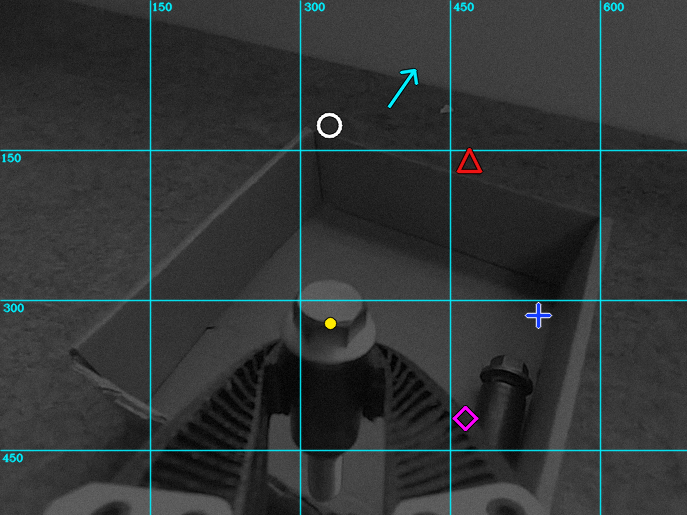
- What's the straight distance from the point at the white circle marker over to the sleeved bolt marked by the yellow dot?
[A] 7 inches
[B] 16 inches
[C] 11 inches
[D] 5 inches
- [C]
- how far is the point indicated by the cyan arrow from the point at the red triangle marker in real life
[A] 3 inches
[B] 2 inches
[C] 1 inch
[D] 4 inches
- [D]
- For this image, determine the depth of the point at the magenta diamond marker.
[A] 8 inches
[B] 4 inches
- [B]
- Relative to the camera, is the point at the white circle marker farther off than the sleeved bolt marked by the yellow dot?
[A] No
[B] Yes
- [B]
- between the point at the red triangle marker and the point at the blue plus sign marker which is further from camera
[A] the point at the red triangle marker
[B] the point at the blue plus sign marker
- [A]
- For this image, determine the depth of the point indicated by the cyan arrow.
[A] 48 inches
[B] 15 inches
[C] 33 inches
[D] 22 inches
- [B]
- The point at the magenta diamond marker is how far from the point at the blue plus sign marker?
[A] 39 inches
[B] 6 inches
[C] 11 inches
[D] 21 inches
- [B]
